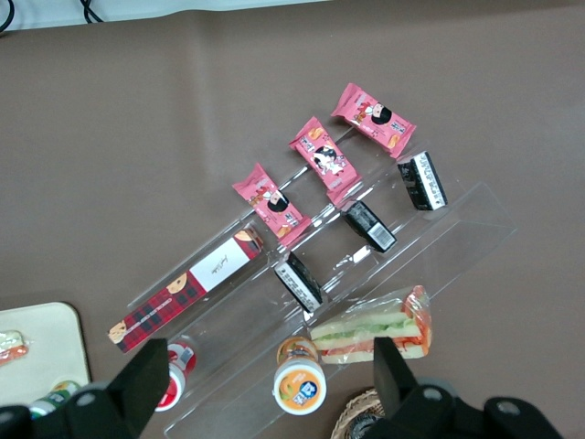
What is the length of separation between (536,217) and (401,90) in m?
0.32

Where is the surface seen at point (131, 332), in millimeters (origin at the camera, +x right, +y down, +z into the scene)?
(-224, 153, 475)

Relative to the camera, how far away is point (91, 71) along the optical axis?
0.57 meters

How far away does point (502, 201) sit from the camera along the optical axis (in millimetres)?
597

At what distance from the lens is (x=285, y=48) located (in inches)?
22.74

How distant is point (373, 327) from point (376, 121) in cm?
30.3

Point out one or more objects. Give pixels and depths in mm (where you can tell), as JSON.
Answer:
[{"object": "orange-lidded cup", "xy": [300, 383], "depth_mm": 362}, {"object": "flatter pale-bread sandwich", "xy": [374, 331]}]

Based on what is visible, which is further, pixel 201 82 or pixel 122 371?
pixel 201 82

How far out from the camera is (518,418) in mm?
85

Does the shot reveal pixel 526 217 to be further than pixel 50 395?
Yes

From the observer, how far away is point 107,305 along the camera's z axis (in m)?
0.58

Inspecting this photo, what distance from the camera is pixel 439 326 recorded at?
0.60 meters

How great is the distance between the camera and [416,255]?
1.953ft

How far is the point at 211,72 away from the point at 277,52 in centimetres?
11.3

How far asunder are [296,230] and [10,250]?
476 mm

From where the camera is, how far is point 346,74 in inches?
22.91

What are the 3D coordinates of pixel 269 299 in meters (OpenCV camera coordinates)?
(-0.045, 0.132, 0.584)

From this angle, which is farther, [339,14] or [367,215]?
[339,14]
